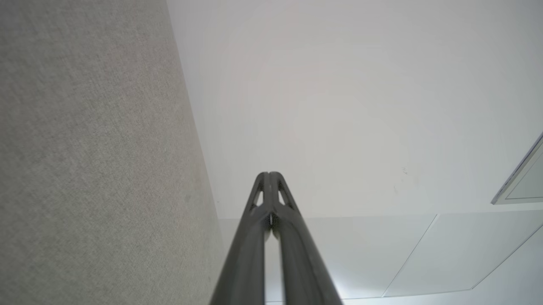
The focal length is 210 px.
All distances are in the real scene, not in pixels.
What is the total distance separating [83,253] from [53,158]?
0.258 feet

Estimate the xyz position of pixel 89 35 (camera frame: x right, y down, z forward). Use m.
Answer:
(-0.145, -0.088, 0.161)

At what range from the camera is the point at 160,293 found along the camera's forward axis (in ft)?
0.84

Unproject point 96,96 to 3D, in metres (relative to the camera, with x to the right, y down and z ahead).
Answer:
(-0.143, -0.040, 0.168)

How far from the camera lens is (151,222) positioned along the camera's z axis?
0.24 m

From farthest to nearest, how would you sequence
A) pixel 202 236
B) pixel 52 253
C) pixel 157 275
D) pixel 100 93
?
pixel 202 236
pixel 157 275
pixel 100 93
pixel 52 253

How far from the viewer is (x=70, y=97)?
0.14m

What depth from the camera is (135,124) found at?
0.21 m

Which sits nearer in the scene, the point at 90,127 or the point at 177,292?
the point at 90,127

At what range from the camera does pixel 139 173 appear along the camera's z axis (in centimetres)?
21.9

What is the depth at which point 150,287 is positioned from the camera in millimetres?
236

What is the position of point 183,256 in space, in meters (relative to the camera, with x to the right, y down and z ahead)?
(-0.134, 0.169, 0.315)

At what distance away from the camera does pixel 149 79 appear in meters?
0.24

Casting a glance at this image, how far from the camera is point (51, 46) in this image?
13.1 centimetres

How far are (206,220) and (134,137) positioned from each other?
11.04 inches

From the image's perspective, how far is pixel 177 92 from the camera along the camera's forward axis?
0.31m

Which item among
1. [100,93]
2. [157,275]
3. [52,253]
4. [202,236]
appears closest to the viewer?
[52,253]

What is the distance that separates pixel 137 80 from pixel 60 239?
15.8cm

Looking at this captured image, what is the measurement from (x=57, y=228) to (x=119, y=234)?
62 mm

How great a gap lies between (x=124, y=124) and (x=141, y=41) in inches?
3.91

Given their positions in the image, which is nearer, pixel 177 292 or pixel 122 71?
pixel 122 71

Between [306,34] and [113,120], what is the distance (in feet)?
1.26

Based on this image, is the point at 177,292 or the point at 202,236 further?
the point at 202,236
